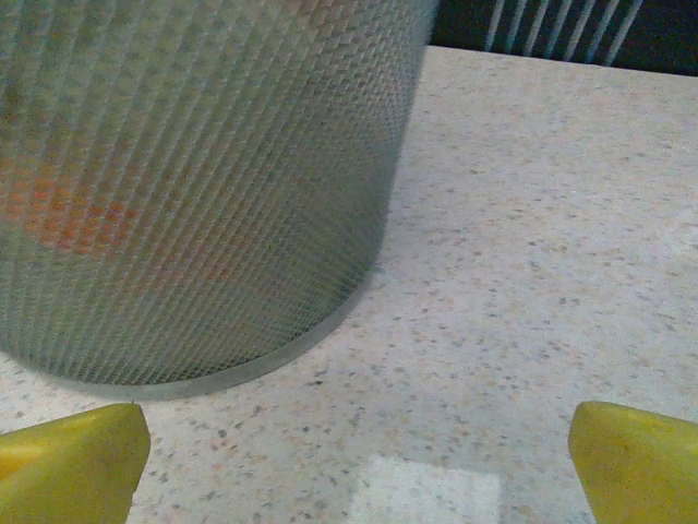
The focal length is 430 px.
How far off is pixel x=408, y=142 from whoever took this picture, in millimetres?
It's about 298 millimetres away.
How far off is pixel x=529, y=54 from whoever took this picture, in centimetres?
The camera is 39.7 centimetres from pixel x=529, y=54.
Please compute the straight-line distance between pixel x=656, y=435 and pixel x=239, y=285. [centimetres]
Best guess: 10.4 centimetres.
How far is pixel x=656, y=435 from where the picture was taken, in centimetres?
I'd say 7.3 centimetres.
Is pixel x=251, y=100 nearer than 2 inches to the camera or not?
no
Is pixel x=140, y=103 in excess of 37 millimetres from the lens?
yes
